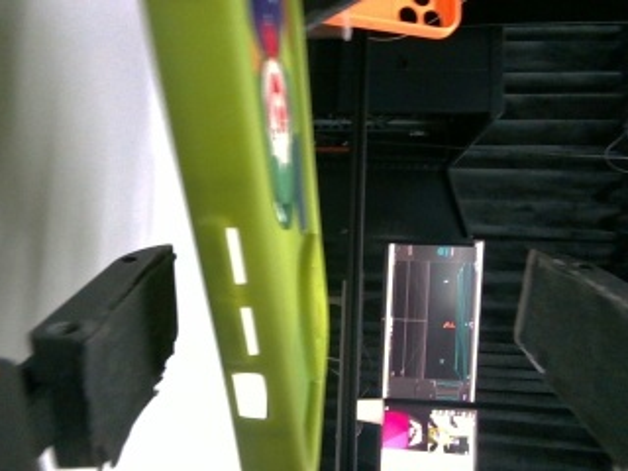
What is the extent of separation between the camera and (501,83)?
3.932 feet

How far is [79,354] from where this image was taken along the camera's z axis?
0.061 metres

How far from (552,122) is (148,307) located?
2051mm

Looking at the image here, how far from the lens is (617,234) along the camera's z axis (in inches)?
68.93

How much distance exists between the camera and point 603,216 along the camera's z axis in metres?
1.758

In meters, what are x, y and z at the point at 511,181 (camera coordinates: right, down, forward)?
(0.821, -0.226, 1.790)

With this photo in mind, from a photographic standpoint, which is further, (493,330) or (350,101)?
(493,330)

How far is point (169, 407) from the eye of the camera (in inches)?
7.85

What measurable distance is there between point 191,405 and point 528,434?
1979mm

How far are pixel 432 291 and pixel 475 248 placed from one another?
0.202 m

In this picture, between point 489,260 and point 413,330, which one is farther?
point 489,260

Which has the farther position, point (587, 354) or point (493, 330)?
point (493, 330)

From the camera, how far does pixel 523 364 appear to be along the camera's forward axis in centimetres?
177.8

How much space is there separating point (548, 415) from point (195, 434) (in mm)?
1965

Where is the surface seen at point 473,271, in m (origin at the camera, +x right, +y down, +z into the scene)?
(0.535, 0.122, 1.439)

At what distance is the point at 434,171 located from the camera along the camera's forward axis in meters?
1.585

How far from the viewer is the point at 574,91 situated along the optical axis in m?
1.793

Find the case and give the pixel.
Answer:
[254,236]
